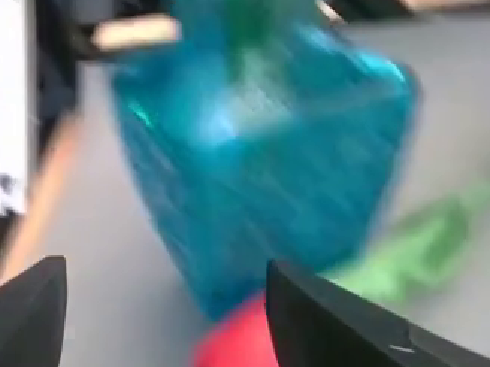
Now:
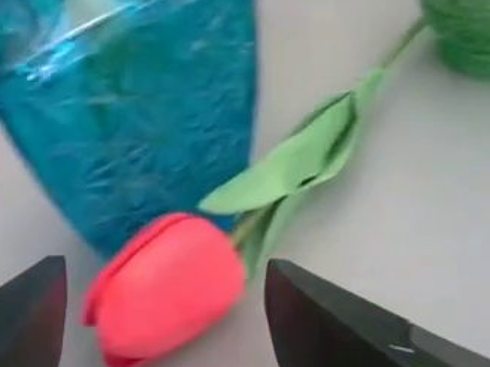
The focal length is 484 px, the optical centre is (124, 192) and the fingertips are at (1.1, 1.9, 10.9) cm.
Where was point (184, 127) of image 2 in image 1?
[313, 214]
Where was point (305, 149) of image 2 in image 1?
[412, 251]
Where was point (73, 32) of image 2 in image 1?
[239, 120]
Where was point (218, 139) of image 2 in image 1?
[339, 228]
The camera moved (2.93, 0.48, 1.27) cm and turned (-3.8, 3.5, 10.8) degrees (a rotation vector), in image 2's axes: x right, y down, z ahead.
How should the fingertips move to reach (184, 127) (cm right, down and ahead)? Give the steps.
Same point in image 1: (313, 214)
Lens distortion: small
Without the rotation = (313, 214) rotated by (3.8, -3.5, -10.8) degrees = (278, 150)
Parallax in x = 278 − 184 = 94 px
Pixels from centre = 278 − 124 = 154 px
Depth = (focal length × move right − pixels from centre × move ahead) / parallax = (484 × 2.93 − 154 × 1.27) / 94 = (1418.12 − 195.58) / 94 = 1222.54 / 94 = 13.0 cm
Right of the camera = (x − centre x) × depth / focal length = (184 − 124) × 13.0 / 484 = 1.6 cm
Down from the camera = (y − centre y) × depth / focal length = (127 − 192) × 13.0 / 484 = -1.7 cm
From the fingertips = (right, down, depth) − fingertips = (1.6, -1.7, 13.0) − (1.1, 1.9, 10.9) = (0.5, -3.6, 2.1) cm
Between the fingers? no
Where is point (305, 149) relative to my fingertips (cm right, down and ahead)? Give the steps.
Same point in image 1: (412, 251)
Lens distortion: small
Without the rotation = (412, 251) rotated by (3.8, -3.5, -10.8) degrees = (376, 167)
Parallax in x = 376 − 305 = 71 px
Pixels from centre = 376 − 124 = 252 px
Depth = (focal length × move right − pixels from centre × move ahead) / parallax = (484 × 2.93 − 252 × 1.27) / 71 = (1418.12 − 320.04) / 71 = 1098.08 / 71 = 15.5 cm
Right of the camera = (x − centre x) × depth / focal length = (305 − 124) × 15.5 / 484 = 5.8 cm
Down from the camera = (y − centre y) × depth / focal length = (149 − 192) × 15.5 / 484 = -1.4 cm
From the fingertips = (right, down, depth) − fingertips = (5.8, -1.4, 15.5) − (1.1, 1.9, 10.9) = (4.7, -3.3, 4.6) cm
Between the fingers? no
